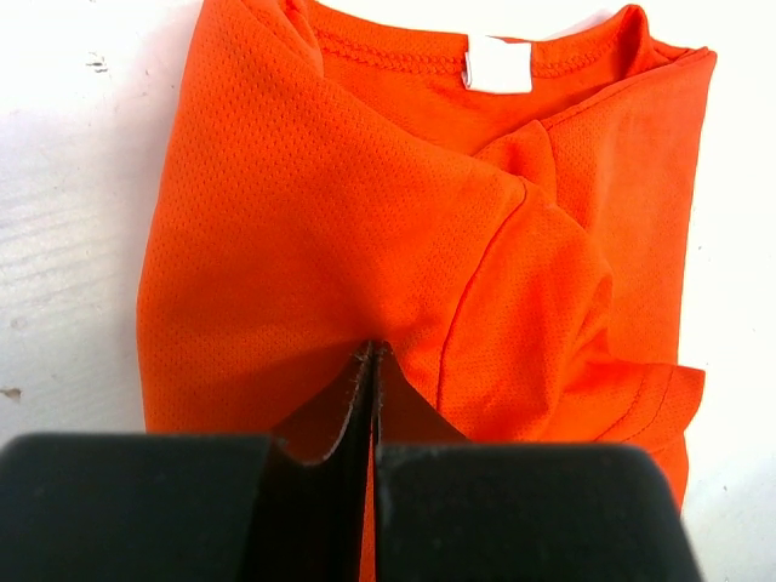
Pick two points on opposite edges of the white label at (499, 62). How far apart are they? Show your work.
Physical size ≈ 1.8 cm
Edges: (495, 94), (503, 38)
Size in the image = √((503 - 495)² + (94 - 38)²) = 57 px
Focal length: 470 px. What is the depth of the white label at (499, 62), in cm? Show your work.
Depth = focal length × physical size / size in the image = 470 × 1.8 / 57 = 14.8 cm
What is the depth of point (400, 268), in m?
0.135
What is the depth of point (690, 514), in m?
0.253
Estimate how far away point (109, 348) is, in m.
0.116
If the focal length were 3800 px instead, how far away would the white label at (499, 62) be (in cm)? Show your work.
Depth = focal length × physical size / size in the image = 3800 × 1.8 / 57 = 120.0 cm
